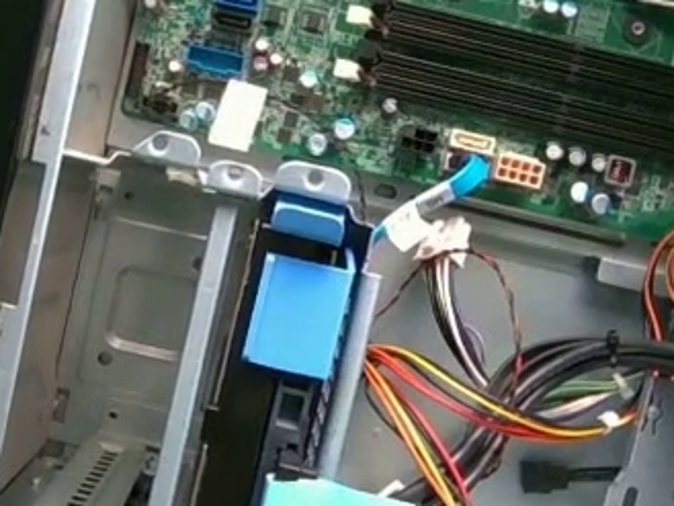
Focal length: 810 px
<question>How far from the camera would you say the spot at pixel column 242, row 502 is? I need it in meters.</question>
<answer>0.194 m.</answer>
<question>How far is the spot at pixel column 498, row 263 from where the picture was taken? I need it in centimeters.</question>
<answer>34.8 cm.</answer>
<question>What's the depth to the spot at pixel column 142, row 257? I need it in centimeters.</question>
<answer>33.7 cm.</answer>
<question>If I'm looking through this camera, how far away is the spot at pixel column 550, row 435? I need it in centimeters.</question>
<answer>28.2 cm.</answer>
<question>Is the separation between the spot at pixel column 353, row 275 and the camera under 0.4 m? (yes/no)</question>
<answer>Yes.</answer>
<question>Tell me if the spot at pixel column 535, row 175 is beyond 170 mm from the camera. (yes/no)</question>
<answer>Yes.</answer>
